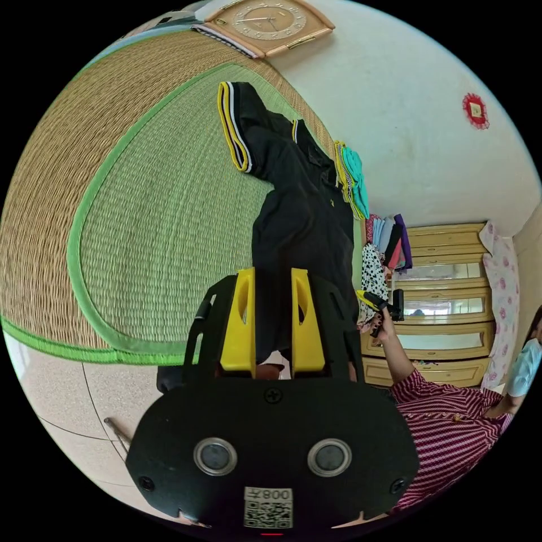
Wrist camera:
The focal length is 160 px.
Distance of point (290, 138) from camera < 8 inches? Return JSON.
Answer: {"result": false}
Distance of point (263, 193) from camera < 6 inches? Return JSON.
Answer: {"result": false}
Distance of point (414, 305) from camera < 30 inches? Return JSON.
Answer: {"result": false}
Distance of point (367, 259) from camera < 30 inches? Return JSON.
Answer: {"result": false}
